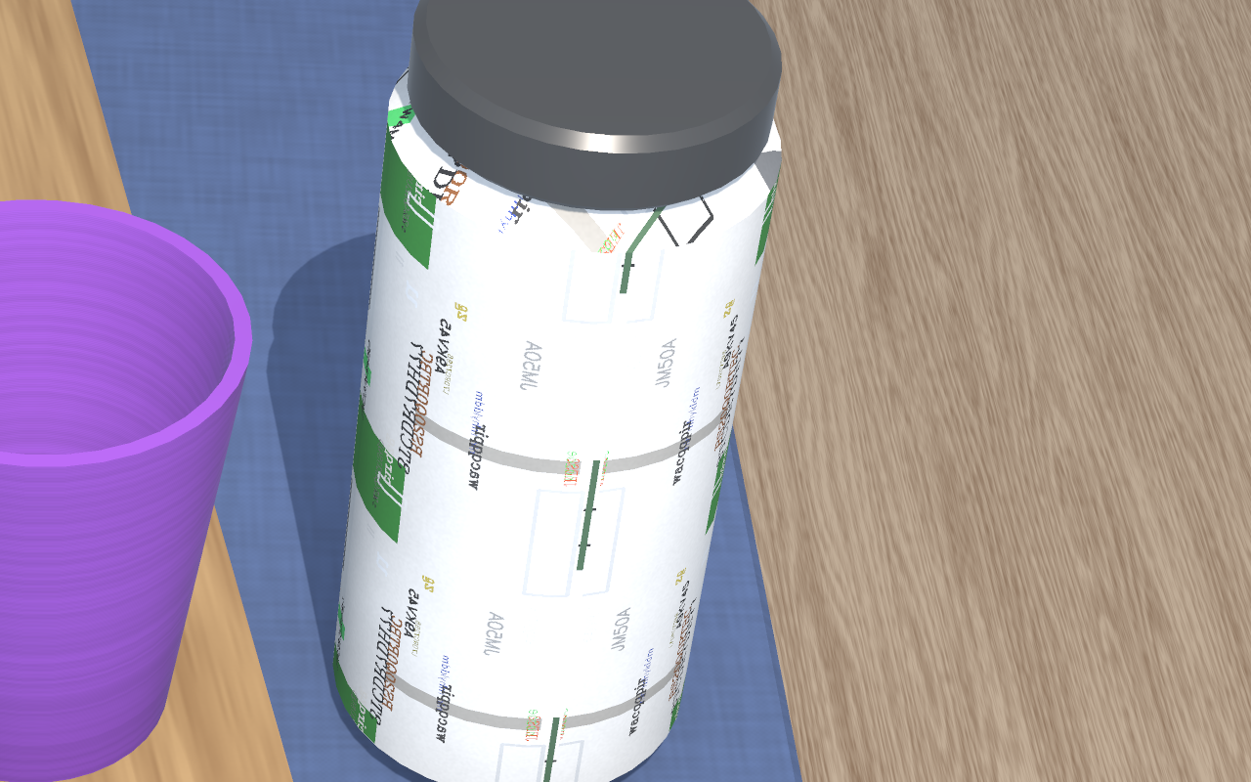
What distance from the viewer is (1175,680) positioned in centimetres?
204.0

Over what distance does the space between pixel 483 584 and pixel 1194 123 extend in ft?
6.158

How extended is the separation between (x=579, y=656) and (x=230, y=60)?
0.811 feet

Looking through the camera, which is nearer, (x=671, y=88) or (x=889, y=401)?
(x=671, y=88)

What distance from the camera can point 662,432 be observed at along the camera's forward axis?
0.624 metres

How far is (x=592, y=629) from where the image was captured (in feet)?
2.130

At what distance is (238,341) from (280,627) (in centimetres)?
9.0

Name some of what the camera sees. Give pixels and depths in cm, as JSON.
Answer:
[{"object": "jar", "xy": [551, 377], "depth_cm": 61.0}]

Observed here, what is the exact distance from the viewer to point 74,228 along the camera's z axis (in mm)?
661

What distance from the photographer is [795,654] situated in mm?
2019

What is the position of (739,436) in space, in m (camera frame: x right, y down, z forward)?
(0.067, 0.027, 2.155)

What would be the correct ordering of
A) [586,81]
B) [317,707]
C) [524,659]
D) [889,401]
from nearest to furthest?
[586,81], [524,659], [317,707], [889,401]

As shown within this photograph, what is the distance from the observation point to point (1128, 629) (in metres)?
2.068

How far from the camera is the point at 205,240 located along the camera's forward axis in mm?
798

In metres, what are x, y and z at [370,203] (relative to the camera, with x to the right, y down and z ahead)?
(-0.056, -0.041, 0.815)

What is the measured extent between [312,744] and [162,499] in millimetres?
79

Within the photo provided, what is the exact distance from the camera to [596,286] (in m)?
0.598
